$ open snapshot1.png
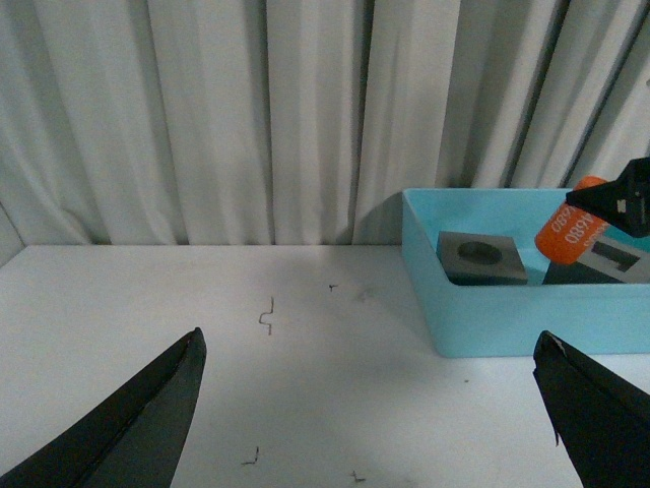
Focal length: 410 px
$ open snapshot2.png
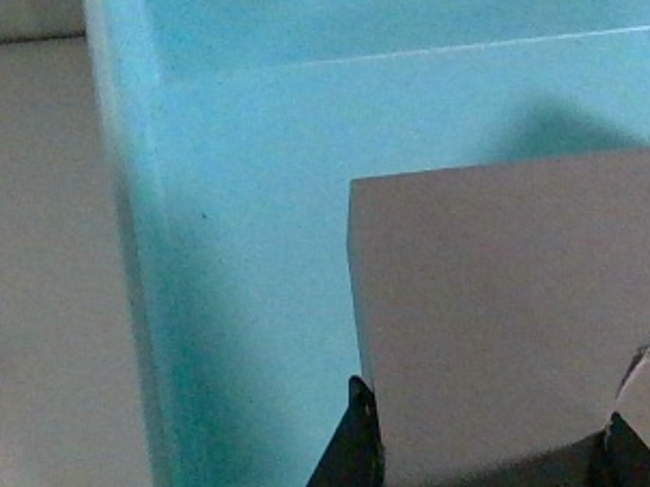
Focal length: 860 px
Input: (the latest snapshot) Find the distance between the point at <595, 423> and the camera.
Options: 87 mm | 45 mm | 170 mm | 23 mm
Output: 87 mm
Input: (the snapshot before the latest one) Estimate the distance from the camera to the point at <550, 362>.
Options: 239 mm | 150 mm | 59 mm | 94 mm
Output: 94 mm
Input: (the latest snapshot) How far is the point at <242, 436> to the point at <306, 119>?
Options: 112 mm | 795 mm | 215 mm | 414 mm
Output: 112 mm
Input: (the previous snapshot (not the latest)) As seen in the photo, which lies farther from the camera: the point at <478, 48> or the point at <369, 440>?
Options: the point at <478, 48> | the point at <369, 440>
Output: the point at <478, 48>
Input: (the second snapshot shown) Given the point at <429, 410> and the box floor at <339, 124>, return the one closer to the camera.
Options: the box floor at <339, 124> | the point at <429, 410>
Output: the point at <429, 410>
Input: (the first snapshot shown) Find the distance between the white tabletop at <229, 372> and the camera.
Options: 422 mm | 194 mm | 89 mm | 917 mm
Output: 422 mm
